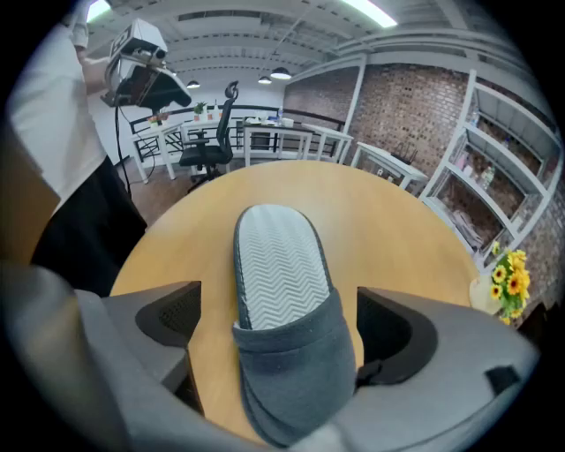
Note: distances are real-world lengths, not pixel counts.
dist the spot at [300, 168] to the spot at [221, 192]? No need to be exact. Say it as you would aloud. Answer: eleven inches
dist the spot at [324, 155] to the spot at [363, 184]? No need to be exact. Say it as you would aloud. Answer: one hundred nineteen inches
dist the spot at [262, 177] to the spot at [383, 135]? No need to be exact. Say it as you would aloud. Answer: one hundred nine inches
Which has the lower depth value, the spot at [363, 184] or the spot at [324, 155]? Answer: the spot at [363, 184]
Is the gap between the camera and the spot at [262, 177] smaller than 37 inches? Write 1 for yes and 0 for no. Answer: 1
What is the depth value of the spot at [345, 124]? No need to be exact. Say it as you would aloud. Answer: ninety-four inches
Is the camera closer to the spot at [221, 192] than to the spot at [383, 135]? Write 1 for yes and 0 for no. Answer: 1
